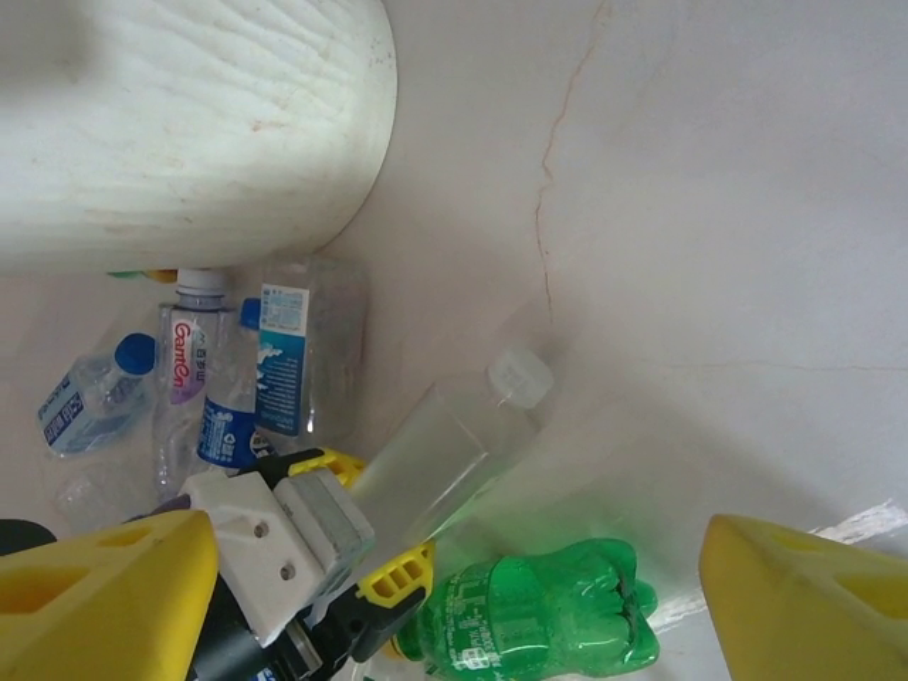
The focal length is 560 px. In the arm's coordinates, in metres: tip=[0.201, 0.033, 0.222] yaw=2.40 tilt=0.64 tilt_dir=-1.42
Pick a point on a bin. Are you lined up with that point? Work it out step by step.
Bin: at (185, 128)
Spot straight below the gripper: (670, 378)
Gap right in the image ≈ -0.170 m
Gap up in the image ≈ 0.109 m
Image right, in the arm's axes = (cos(yaw), sin(yaw)) = (cos(2.40), sin(2.40)) = (-0.737, 0.675)
Image up, in the arm's axes = (-sin(yaw), cos(yaw)) = (-0.675, -0.737)
Move = gap right · image right + gap up · image up = -0.170 · (-0.737, 0.675) + 0.109 · (-0.675, -0.737) = (0.052, -0.195) m
Target = tip + move = (0.201, 0.033) + (0.052, -0.195) = (0.253, -0.162) m
Length of the move = √(0.052² + (-0.195)²) = 0.202 m
Lined up (within 0.02 m)? 0.202 ≥ 0.02, so no
